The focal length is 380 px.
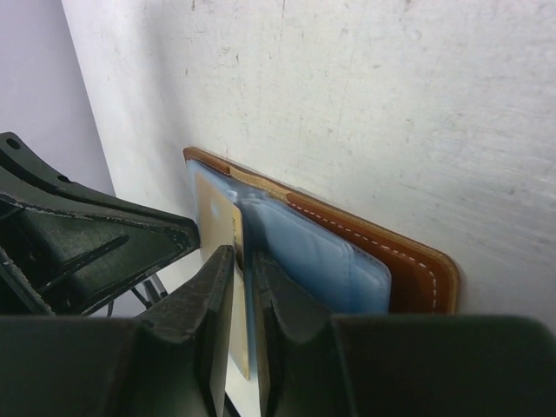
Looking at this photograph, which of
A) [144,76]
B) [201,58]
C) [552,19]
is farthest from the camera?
[144,76]

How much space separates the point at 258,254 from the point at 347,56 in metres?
0.072

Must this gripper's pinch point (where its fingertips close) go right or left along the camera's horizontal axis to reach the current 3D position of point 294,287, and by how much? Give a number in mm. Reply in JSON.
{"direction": "right", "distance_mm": 18}

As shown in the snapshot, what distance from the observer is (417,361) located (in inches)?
1.27

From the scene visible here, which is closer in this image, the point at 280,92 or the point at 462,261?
the point at 462,261

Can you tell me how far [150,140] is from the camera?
279 mm

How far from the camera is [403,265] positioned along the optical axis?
0.092m

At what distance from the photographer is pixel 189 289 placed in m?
0.096

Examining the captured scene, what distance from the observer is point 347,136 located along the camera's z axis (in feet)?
0.311

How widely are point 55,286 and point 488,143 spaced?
19.4cm

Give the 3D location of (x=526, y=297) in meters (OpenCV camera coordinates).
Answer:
(0.043, 0.016, 0.069)

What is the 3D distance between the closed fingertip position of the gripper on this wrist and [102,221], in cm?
7.9

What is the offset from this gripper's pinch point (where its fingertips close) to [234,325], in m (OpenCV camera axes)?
(-0.006, 0.036, 0.023)

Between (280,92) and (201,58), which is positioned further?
(201,58)

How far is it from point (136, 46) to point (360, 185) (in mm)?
203

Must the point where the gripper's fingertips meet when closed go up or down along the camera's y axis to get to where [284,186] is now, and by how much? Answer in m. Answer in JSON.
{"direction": "up", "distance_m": 0.026}

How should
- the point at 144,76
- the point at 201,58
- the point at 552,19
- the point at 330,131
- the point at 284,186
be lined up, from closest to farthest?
the point at 552,19 < the point at 330,131 < the point at 284,186 < the point at 201,58 < the point at 144,76

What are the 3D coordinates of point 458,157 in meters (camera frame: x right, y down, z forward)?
(0.033, -0.009, 0.072)

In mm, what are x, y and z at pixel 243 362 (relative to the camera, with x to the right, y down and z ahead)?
(-16, 72, 176)

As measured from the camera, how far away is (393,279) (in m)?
0.097

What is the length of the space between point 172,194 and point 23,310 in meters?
0.123

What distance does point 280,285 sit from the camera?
101 millimetres

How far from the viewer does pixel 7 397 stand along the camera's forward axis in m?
0.028

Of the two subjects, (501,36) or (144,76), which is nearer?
(501,36)

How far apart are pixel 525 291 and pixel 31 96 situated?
2.203 ft

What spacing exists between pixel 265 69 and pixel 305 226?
0.051 meters

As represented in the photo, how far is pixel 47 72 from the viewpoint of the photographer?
0.553 m
